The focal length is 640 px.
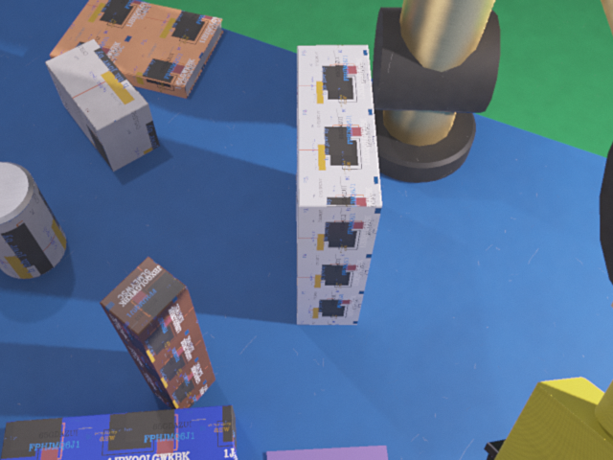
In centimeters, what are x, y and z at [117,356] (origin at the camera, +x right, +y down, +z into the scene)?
(-18.4, 12.3, 61.7)

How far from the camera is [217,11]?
1.982m

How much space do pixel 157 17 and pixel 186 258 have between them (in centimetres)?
36.0

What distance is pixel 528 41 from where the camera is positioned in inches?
75.81

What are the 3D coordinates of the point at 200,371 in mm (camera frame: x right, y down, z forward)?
(-93, 124, 559)

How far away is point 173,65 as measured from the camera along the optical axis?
2.615 ft

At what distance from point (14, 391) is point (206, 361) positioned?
19.6 cm

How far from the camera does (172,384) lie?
52.2cm

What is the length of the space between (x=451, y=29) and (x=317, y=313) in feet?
0.932

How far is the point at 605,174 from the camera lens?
0.333 m

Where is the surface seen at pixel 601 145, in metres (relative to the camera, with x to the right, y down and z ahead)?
(0.769, -0.222, 1.722)

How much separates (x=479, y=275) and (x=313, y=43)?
1387 mm

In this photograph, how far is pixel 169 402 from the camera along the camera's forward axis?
0.569 metres

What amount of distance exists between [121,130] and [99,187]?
2.91 inches

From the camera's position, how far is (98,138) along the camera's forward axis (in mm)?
696

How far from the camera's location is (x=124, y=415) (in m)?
0.548

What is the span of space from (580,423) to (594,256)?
39.9 centimetres

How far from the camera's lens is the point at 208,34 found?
0.827 metres
